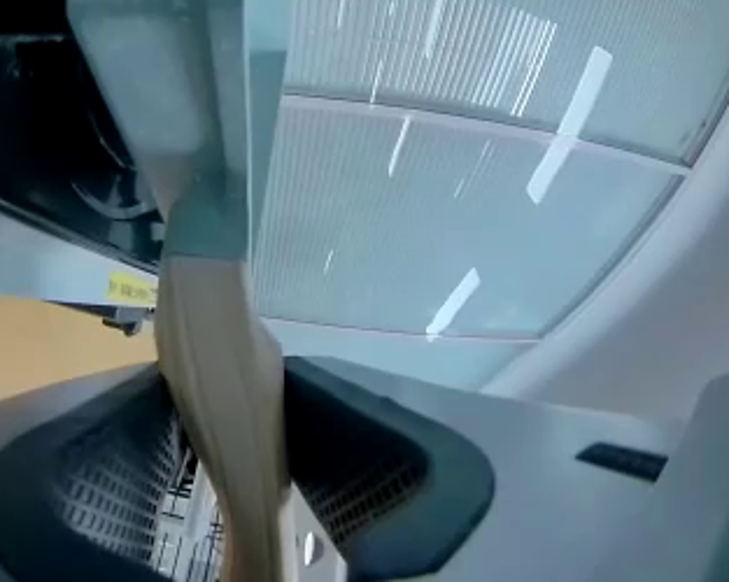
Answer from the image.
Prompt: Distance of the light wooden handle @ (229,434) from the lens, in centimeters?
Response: 8.2cm

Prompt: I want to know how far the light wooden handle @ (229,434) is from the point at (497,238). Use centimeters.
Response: 127.3cm

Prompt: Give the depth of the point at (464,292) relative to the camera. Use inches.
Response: 58.3in

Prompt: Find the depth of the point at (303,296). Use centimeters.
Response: 141.8cm

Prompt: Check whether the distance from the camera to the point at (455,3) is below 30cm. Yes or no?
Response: No

